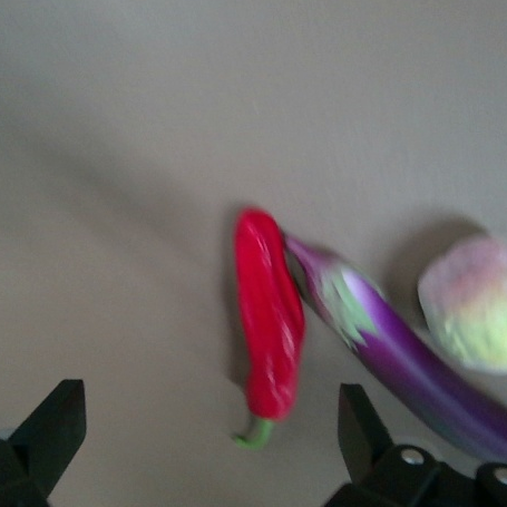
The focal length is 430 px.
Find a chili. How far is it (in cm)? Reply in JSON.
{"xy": [270, 318], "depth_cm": 25.5}
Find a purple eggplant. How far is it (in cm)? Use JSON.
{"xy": [415, 363], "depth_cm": 25.5}
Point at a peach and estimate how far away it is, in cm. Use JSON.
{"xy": [495, 303], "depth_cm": 22.5}
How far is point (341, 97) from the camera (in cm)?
25.4
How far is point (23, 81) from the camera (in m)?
0.250
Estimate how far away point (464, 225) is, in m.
0.276
